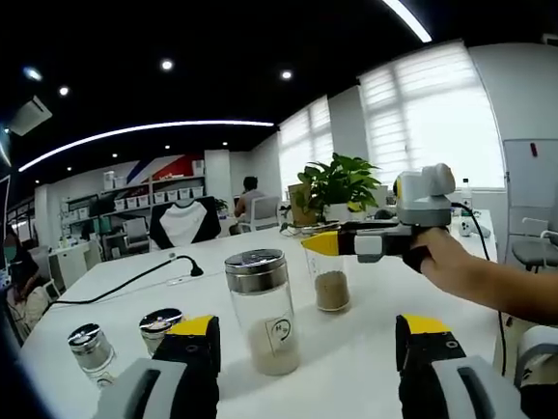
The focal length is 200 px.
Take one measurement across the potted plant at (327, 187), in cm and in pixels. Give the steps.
True span ≈ 34.0 cm
Endpoints: (303, 184), (371, 193)
Apparent span = √((371 - 303)² + (193 - 184)²) = 69 px
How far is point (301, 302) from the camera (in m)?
0.32
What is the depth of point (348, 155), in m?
2.72
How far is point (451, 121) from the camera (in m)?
1.53
